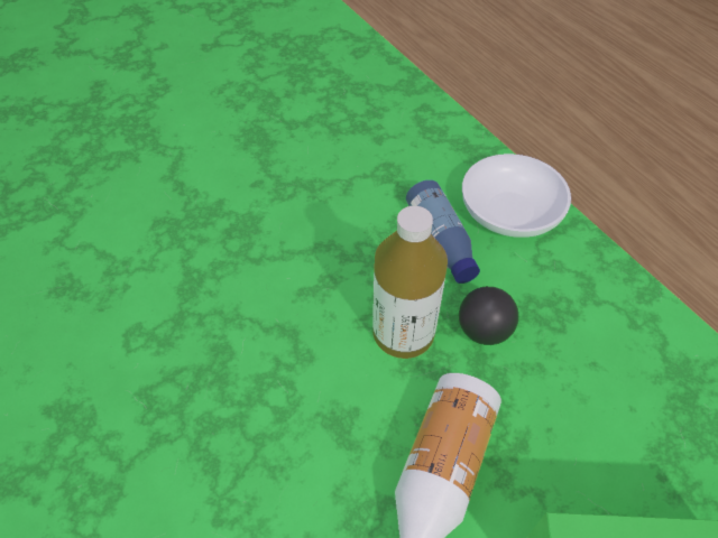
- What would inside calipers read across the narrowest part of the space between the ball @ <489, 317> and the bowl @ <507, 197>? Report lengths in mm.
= 91
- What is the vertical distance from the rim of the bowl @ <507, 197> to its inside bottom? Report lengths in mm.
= 32
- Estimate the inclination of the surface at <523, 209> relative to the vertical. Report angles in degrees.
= 90
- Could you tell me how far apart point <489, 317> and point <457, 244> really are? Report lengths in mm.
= 109
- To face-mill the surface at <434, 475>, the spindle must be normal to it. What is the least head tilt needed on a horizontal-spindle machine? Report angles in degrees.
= 85
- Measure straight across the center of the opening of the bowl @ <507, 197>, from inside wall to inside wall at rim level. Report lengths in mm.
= 123
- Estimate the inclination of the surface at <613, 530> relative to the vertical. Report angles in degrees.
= 90
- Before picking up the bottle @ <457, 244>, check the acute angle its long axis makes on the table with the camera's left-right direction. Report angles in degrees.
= 71
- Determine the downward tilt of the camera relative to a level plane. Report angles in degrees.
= 53
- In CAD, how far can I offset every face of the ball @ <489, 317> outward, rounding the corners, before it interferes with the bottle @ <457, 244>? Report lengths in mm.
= 30
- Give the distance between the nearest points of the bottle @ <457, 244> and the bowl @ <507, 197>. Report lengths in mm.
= 17
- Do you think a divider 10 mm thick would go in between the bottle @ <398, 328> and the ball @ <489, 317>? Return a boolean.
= True
